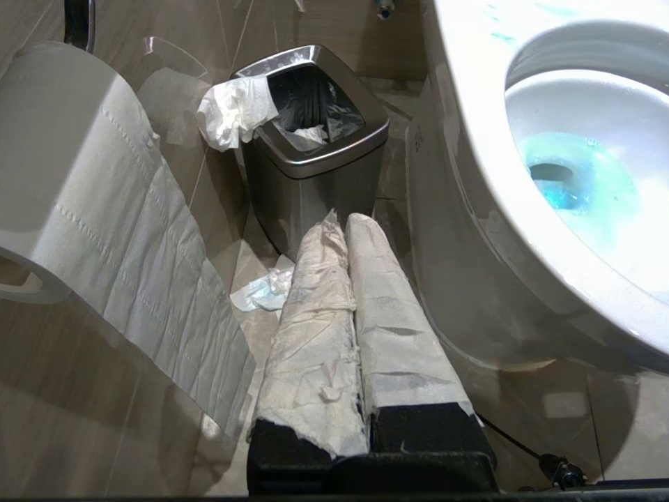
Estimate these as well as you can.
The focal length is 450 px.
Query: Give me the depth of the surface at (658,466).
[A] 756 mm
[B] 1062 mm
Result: [A] 756 mm
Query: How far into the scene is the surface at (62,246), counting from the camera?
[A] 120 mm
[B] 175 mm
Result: [B] 175 mm
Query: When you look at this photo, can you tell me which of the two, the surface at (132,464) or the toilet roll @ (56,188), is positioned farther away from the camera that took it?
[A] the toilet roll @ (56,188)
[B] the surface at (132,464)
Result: [B] the surface at (132,464)
